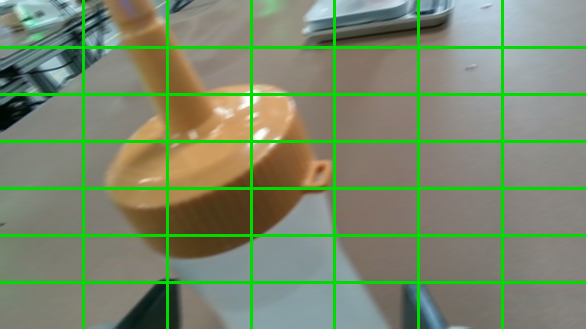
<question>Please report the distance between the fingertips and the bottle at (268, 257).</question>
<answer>7.6 cm.</answer>
